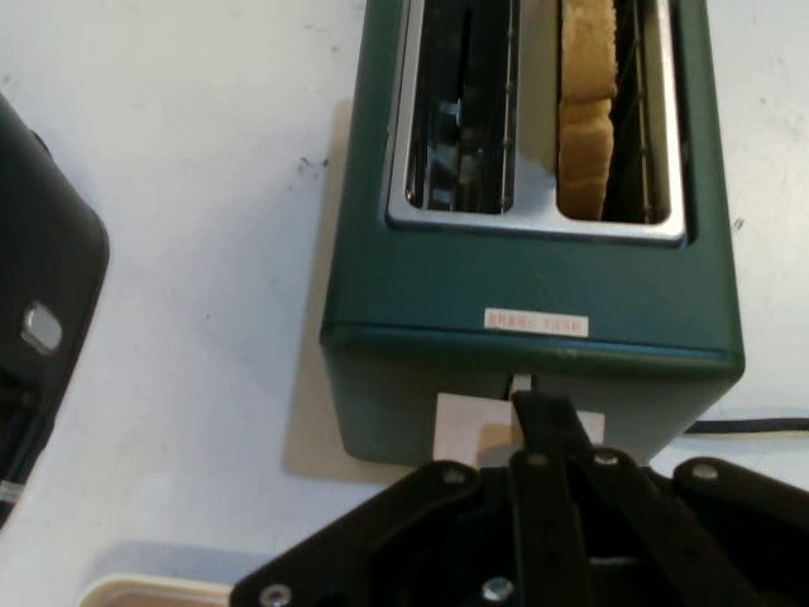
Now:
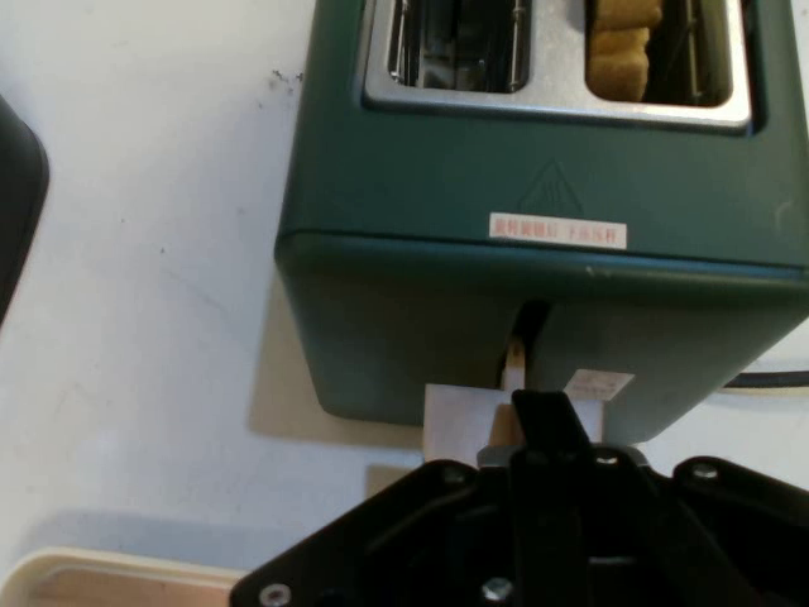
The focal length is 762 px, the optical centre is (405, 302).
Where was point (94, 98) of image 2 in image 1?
[147, 182]
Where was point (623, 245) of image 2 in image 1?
[586, 334]
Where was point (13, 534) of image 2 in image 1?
[82, 563]
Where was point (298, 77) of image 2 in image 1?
[323, 164]
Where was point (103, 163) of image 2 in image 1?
[155, 240]
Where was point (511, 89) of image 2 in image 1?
[501, 209]
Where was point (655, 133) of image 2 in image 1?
[610, 245]
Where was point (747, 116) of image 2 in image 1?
[682, 232]
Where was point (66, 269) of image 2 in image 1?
[125, 333]
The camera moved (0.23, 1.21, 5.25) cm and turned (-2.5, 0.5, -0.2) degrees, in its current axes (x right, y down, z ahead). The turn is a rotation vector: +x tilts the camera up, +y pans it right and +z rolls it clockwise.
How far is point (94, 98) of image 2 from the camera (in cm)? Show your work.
In image 1: (147, 182)
Lens distortion: small
Without the rotation = (147, 182) rotated by (2.5, -0.5, 0.2) degrees = (138, 146)
Parallax in y = 146 - 98 = 48 px
Pixels from centre = 146 - 302 = -156 px
Depth = (focal length · move down - pixels from centre · move ahead) / parallax = (762 · 1.21 - (-156) · 5.25) / 48 = (922.02 - (-819)) / 48 = 1741.02 / 48 = 36.3 cm
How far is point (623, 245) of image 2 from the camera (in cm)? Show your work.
In image 1: (586, 334)
Lens distortion: small
Without the rotation = (586, 334) rotated by (2.5, -0.5, 0.2) degrees = (579, 301)
Parallax in y = 301 - 245 = 56 px
Pixels from centre = 301 - 302 = -1 px
Depth = (focal length · move down - pixels from centre · move ahead) / parallax = (762 · 1.21 - (-1) · 5.25) / 56 = (922.02 - (-5.25)) / 56 = 927.27 / 56 = 16.6 cm
